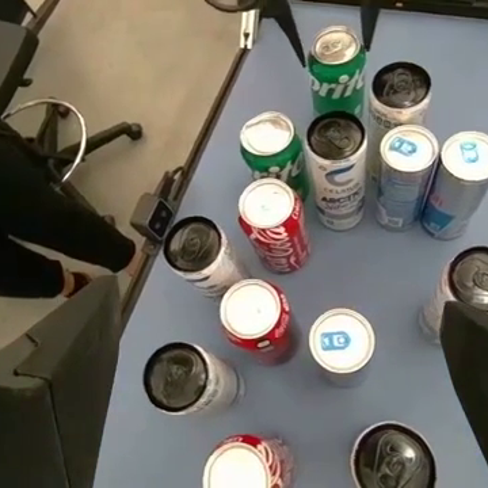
If you scatter-plot the objects' pixel coordinates on matplotlib's default y-up axes without inverting them, which of the red cola can at 269,202 or the green can at 338,54 is plotted lower? -> the green can
If I flick the green can at 338,54 sideways toward whichever left-or-right border of the image is farthest, does it go left or right? -> left
